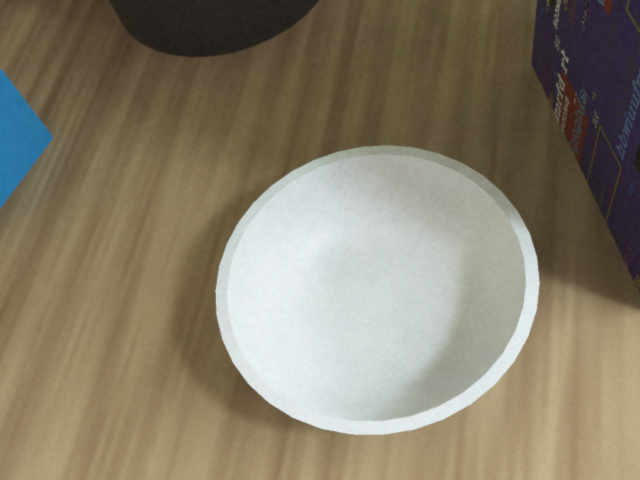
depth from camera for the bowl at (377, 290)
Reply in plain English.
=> Somewhere near 0.203 meters.
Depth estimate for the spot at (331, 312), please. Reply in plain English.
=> About 0.202 meters.
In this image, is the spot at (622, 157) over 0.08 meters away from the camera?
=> Yes
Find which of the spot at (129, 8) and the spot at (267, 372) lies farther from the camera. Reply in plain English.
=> It's the spot at (129, 8).
